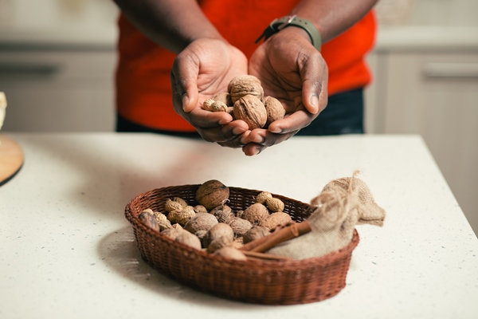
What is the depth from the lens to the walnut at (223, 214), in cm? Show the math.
Edge pixels: (214, 207), (228, 221)
True span across the line of sight: about 3.2 cm
Span in the image = sqrt((228 - 214)^2 + (221 - 207)^2) = 20 px
Focal length: about 580 px
Depth = focal length * true span / span in the image = 580 * 3.2 / 20 = 92.8 cm
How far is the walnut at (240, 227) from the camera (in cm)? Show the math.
Edge pixels: (232, 218), (245, 233)
True span across the line of sight: about 2.9 cm
Span in the image = sqrt((245 - 232)^2 + (233 - 218)^2) = 20 px
Depth = focal length * true span / span in the image = 580 * 2.9 / 20 = 84.1 cm
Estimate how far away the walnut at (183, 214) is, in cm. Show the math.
Edge pixels: (168, 220), (195, 211)
True span across the line of sight: about 4.3 cm
Span in the image = sqrt((195 - 168)^2 + (220 - 211)^2) = 28 px
Depth = focal length * true span / span in the image = 580 * 4.3 / 28 = 89.1 cm
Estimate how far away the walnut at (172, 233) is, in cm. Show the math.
Edge pixels: (161, 232), (184, 231)
True span across the line of sight: about 3.3 cm
Span in the image = sqrt((184 - 161)^2 + (232 - 231)^2) = 23 px
Depth = focal length * true span / span in the image = 580 * 3.3 / 23 = 83.2 cm
